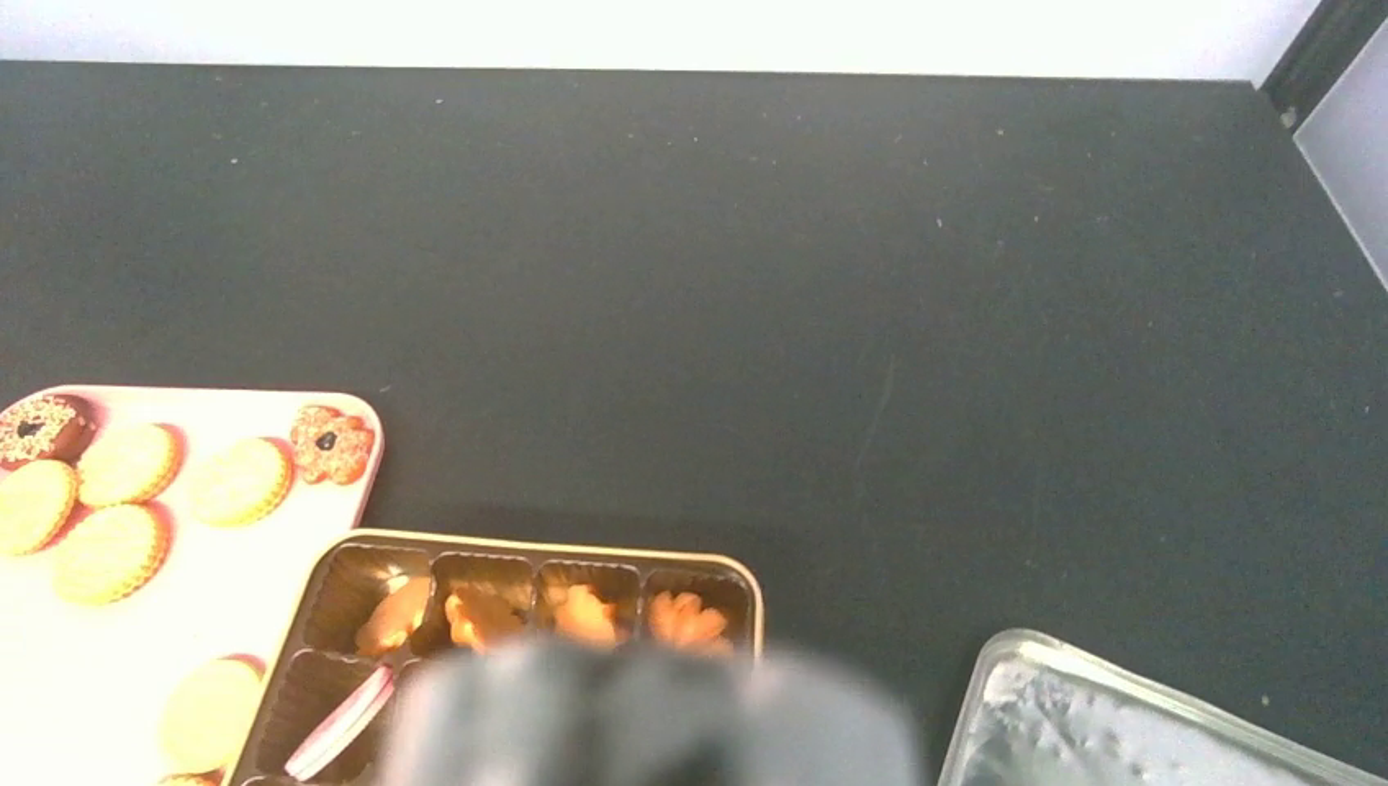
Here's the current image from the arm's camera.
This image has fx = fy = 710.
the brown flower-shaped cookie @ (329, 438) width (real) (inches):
1.7
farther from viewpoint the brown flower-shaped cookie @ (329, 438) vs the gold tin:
brown flower-shaped cookie
